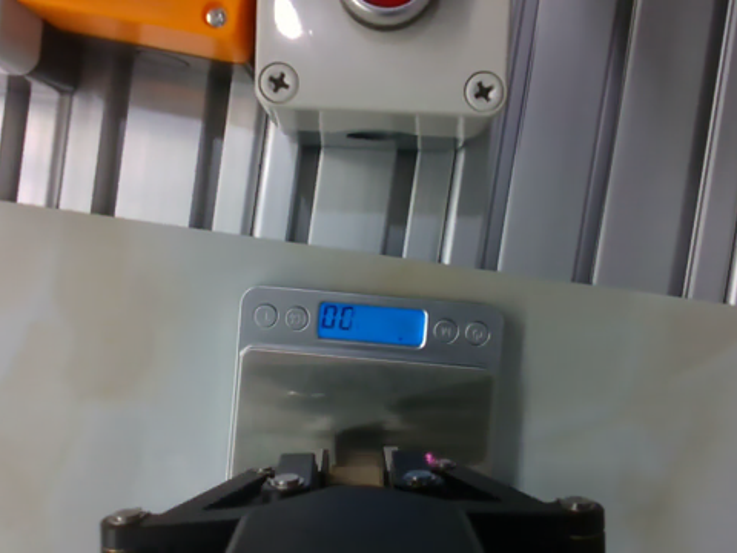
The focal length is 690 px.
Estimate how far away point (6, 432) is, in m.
0.281
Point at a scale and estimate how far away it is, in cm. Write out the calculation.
Position in the image: (369, 367)
Edge pixels: (236, 379), (492, 399)
Size in the image = √((492 - 236)² + (399 - 379)²) = 257 px
Physical size ≈ 10.0 cm
Depth = focal length × physical size / size in the image = 690 × 10.0 / 257 = 26.8 cm
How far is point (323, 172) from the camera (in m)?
0.281
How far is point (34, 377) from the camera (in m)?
0.280
